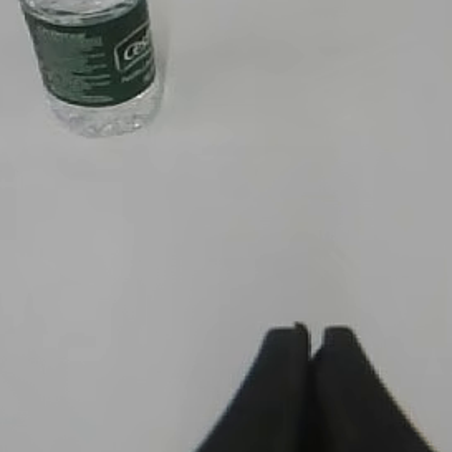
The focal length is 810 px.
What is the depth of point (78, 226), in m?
0.41
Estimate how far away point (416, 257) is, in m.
0.40
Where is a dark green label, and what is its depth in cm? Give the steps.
Location: (100, 65)
Edge pixels: (39, 63), (150, 46)
Span in pixels = √((150 - 39)² + (63 - 46)²) = 112 px
Real span ≈ 5.7 cm
Distance = focal length × real span / span in pixels = 810 × 5.7 / 112 = 41.2 cm
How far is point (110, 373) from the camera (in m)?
0.36
